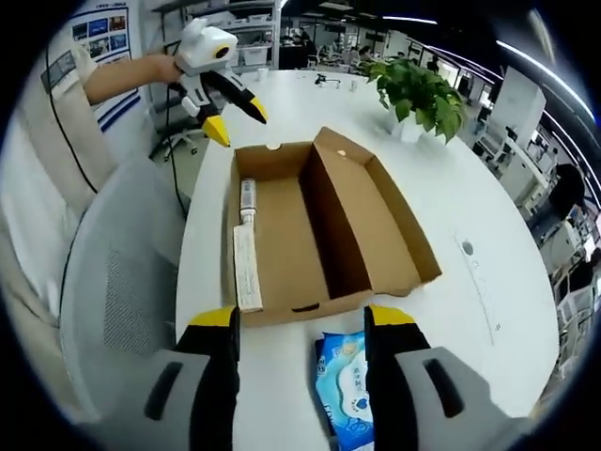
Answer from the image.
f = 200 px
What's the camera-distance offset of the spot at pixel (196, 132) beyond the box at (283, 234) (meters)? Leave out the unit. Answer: 1.561
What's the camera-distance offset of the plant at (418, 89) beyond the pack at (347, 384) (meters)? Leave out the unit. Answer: 0.237
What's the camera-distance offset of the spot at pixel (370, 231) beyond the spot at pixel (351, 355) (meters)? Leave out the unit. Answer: 0.076
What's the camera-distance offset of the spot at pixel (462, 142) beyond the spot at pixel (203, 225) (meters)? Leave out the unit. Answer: 0.399
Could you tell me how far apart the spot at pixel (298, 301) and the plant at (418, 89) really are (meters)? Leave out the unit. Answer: 0.628
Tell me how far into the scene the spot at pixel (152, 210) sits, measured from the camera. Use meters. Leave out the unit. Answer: 0.284
